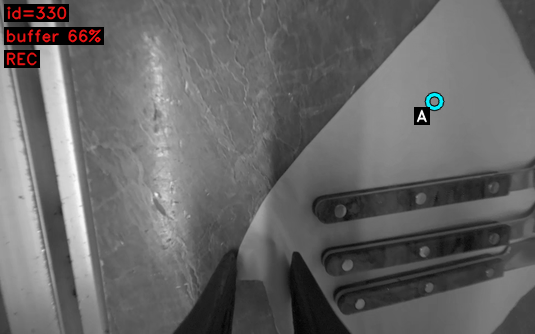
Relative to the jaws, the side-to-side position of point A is 4 inches right.
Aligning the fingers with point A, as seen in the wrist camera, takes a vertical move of 3 inches up.
